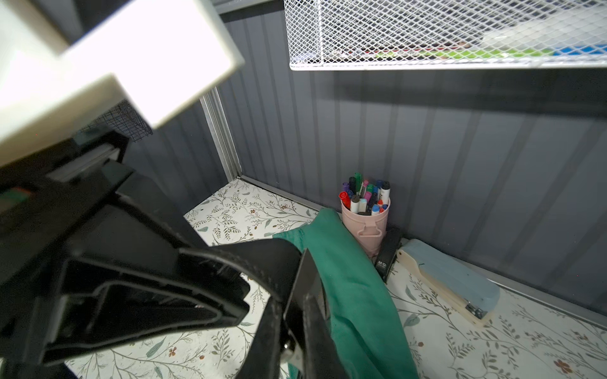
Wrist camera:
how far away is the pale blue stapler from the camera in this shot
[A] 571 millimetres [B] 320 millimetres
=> B
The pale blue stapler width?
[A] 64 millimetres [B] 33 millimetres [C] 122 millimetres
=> A
